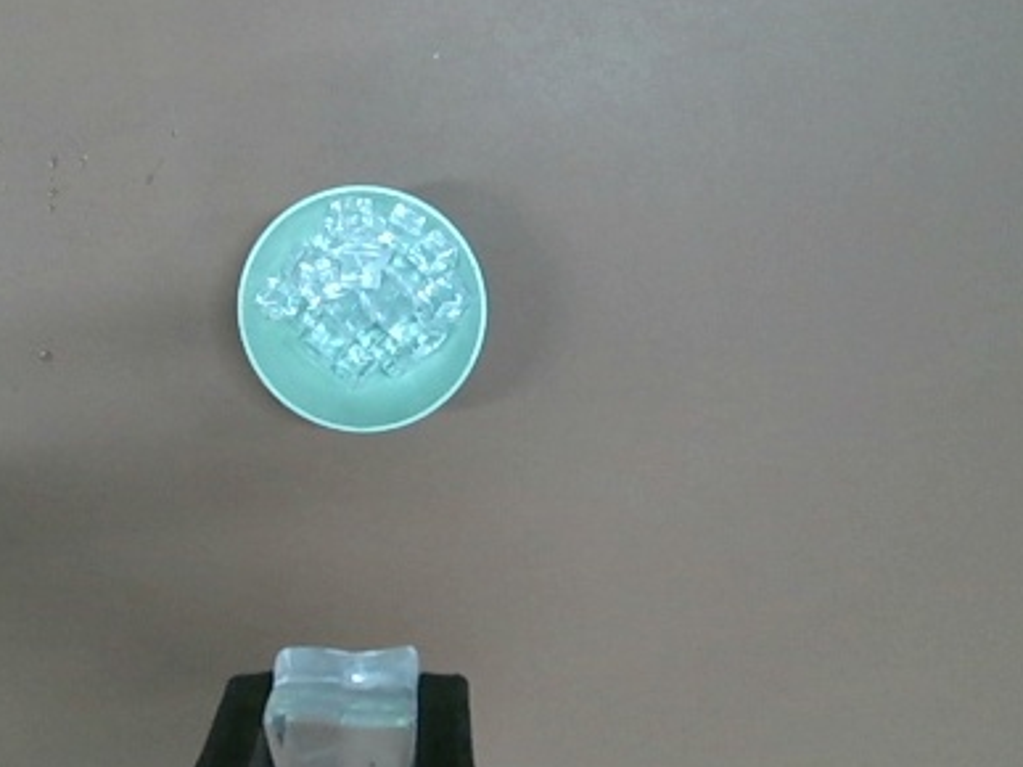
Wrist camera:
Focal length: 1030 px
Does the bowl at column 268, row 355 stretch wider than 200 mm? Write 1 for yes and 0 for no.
0

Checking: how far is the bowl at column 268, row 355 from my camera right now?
Around 56.7 cm.

